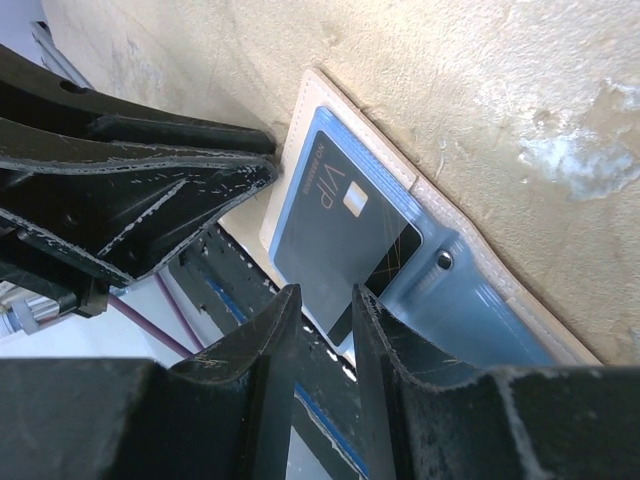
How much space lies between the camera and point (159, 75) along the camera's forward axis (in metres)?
0.248

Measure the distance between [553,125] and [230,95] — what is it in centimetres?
15.0

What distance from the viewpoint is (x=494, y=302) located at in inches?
4.28

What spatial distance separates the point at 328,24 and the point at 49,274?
0.139m

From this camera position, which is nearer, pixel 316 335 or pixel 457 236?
pixel 457 236

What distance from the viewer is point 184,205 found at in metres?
0.163

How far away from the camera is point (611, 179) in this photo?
3.29 inches

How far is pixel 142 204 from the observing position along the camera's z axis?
0.155 m

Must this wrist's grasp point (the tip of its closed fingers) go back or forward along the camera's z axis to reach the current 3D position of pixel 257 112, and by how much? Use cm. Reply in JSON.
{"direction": "forward", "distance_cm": 2.9}

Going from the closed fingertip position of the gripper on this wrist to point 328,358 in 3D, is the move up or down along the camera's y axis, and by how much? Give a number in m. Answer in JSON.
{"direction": "down", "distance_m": 0.042}

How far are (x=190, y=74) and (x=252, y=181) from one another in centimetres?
9.5

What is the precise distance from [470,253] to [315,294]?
82 mm

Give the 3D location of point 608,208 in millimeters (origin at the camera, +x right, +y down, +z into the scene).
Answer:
(62, -8, 86)

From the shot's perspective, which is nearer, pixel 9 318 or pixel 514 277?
pixel 514 277

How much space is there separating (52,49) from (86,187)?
447mm

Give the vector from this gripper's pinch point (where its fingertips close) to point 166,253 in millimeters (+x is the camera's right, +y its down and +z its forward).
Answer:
(-70, -15, 24)

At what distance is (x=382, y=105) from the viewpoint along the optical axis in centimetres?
12.3

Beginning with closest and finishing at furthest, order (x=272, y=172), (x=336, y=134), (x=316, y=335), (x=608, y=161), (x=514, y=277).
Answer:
(x=608, y=161) → (x=514, y=277) → (x=336, y=134) → (x=272, y=172) → (x=316, y=335)

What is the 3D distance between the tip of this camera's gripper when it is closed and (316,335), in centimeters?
7.3

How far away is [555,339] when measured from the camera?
102 millimetres

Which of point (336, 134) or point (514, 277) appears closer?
point (514, 277)

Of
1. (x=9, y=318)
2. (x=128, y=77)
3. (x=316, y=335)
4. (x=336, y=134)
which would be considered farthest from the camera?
(x=9, y=318)

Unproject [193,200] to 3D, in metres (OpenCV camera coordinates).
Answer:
(-0.056, -0.019, 0.162)

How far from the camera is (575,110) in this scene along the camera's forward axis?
8.4 cm

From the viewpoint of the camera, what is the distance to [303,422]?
262 millimetres

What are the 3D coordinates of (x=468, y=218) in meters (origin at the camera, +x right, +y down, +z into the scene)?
(0.041, -0.008, 0.114)

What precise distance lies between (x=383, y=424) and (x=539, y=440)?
0.044 m
